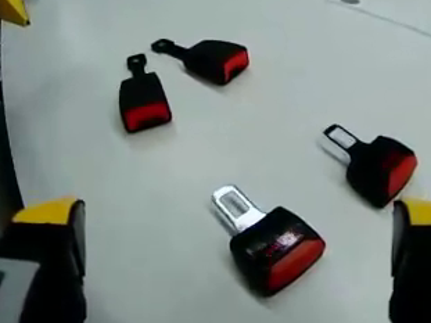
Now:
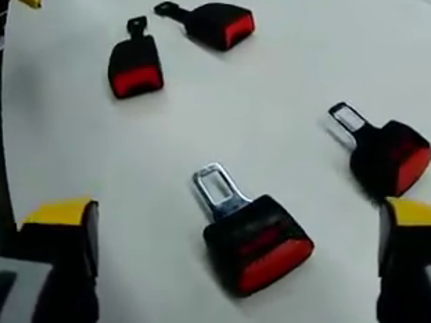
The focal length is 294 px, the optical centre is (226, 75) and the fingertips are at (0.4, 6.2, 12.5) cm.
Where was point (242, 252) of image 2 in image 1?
[265, 257]
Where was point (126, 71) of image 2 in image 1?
[136, 107]
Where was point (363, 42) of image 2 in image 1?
[347, 69]
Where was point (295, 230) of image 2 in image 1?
[310, 233]
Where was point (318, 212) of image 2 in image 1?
[323, 218]
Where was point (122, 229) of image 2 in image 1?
[149, 248]
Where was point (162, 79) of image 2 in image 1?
[170, 113]
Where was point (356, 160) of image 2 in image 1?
[352, 172]
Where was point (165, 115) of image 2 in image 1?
[176, 147]
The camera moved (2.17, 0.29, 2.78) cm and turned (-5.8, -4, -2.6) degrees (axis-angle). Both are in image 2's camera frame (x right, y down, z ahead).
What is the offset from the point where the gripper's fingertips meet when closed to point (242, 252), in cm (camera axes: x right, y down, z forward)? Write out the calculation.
In image 1: (265, 257)
Lens distortion: too large to triangulate
Depth by eye ~ 12.7 cm
Right of the camera ~ 0.8 cm
Down from the camera ~ 8.9 cm
Offset = (right, down, depth) - fingertips = (0.8, 8.9, 12.7) - (0.4, 6.2, 12.5) = (0.4, 2.7, 0.2) cm
Between the fingers? no
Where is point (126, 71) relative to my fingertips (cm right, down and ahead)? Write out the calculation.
In image 1: (136, 107)
Lens distortion: small
Corrected for the turn = (136, 107) rotated by (5.8, 4, 2.6) degrees = (158, 73)
Parallax in x = 158 - 126 = 32 px
Pixels from centre = 158 - 226 = -68 px
Depth = (focal length * move right - pixels from centre * move ahead) / parallax = (294 * 2.17 - (-68) * 2.78) / 32 = (637.98 - (-189.04)) / 32 = 827.02 / 32 = 25.8 cm
Right of the camera ~ -9.1 cm
Down from the camera ~ -0.4 cm
Offset = (right, down, depth) - fingertips = (-9.1, -0.4, 25.8) - (0.4, 6.2, 12.5) = (-9.5, -6.6, 13.3) cm
Between the fingers? no
